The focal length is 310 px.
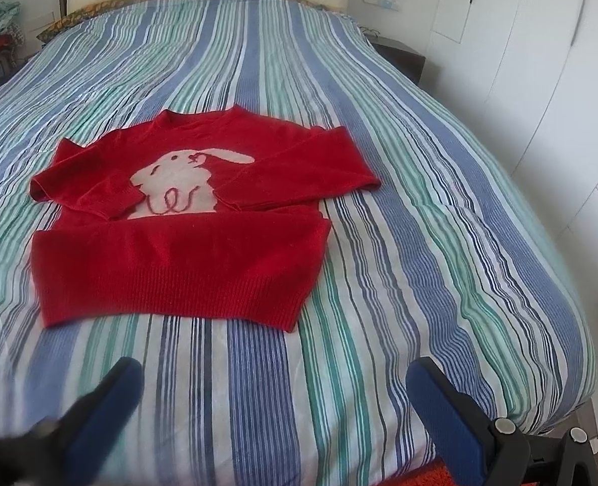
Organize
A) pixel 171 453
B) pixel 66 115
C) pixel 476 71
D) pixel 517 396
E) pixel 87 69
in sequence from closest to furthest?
pixel 171 453 → pixel 517 396 → pixel 66 115 → pixel 87 69 → pixel 476 71

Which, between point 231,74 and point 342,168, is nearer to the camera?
point 342,168

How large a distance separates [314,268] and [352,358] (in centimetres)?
10.5

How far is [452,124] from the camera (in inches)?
24.91

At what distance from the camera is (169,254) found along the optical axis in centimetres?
30.3

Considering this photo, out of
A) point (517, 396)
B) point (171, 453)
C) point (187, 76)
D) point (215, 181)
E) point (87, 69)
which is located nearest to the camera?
point (171, 453)

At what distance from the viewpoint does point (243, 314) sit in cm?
27.9

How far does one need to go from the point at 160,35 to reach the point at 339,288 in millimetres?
1397

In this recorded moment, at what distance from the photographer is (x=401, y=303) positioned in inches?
12.62

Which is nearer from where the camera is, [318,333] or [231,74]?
[318,333]

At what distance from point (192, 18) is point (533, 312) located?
1.65 meters

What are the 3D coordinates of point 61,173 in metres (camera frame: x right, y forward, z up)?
(-0.346, 0.350, 0.113)

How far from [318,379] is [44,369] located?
0.861 feet

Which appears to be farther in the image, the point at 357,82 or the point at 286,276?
the point at 357,82

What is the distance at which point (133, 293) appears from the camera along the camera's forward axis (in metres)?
0.28

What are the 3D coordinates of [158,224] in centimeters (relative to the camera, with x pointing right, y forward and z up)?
(-15.5, 31.8, 2.2)

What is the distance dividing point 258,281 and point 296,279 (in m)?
0.04

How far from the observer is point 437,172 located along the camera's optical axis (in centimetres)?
50.2

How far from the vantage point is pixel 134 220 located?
323 mm

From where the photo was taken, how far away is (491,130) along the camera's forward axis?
4.437ft

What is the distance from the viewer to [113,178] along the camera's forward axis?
385 millimetres

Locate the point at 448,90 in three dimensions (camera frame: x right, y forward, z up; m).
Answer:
(0.972, 1.655, 0.994)

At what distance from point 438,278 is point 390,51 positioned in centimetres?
167.2
